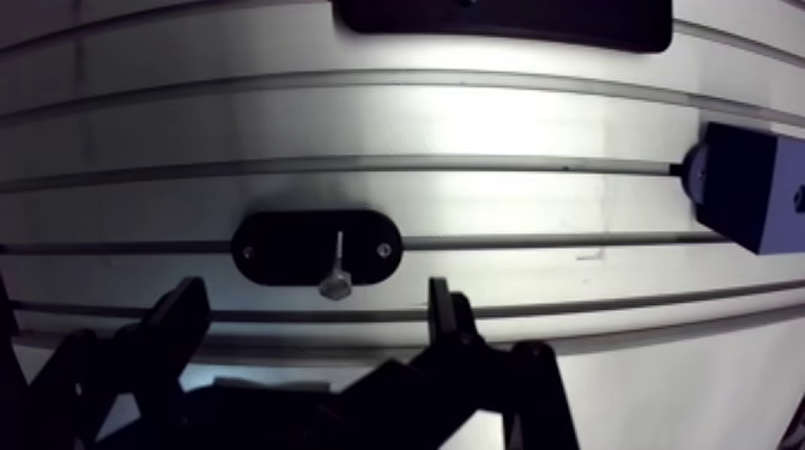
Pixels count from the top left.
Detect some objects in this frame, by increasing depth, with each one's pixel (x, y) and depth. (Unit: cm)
1. dark blue box: [752, 194], 22.3 cm
2. silver metal bolt: [337, 285], 23.2 cm
3. black oval plate: [267, 248], 26.6 cm

